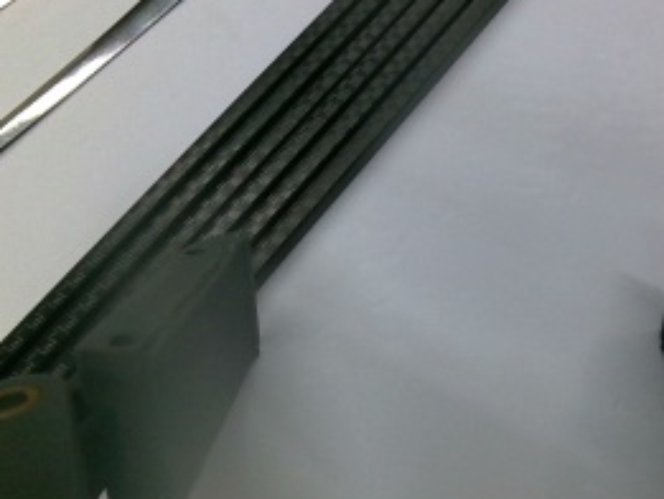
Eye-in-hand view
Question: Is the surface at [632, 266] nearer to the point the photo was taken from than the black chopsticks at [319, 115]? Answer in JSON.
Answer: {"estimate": true}

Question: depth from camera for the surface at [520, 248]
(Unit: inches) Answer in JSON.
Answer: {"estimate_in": 4.4}

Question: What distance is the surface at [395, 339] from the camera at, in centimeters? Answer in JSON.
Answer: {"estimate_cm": 10.7}

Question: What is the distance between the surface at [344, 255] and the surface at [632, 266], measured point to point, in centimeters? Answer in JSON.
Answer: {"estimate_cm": 5.9}

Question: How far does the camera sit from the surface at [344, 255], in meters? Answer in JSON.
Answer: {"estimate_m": 0.116}

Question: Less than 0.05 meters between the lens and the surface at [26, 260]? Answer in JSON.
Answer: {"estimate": false}

